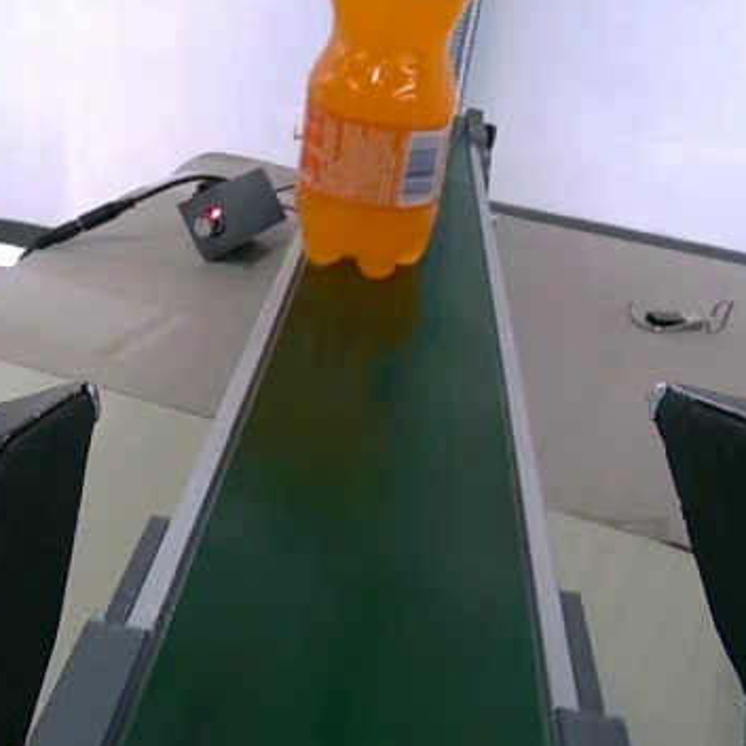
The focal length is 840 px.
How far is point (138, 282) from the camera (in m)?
0.512
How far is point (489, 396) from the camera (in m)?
0.266
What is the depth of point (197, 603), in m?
0.177
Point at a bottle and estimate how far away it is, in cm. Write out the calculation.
Pixel: (379, 96)
Endpoints: (311, 72), (455, 96)
Size in the image = √((455 − 311)² + (96 − 72)²) = 146 px
True size ≈ 5.7 cm
Distance from the camera = focal length × true size / size in the image = 840 × 5.7 / 146 = 32.8 cm
